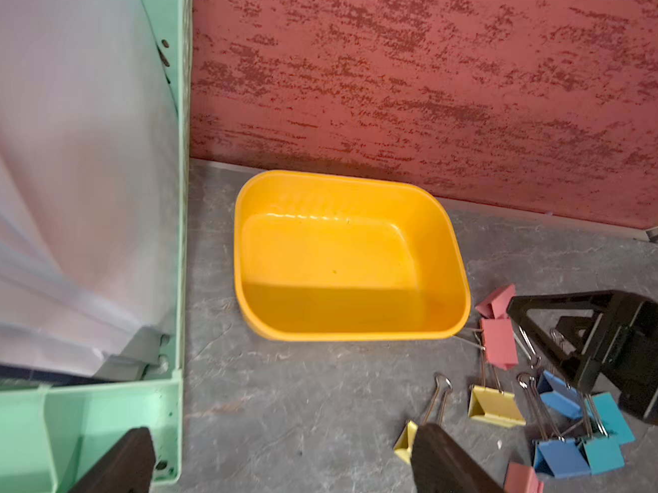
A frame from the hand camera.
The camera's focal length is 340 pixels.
[INFO] end effector to the pink clip at (491, 308) axial: 28 centimetres
[INFO] the pink clip at (491, 308) horizontal side vs hand: right
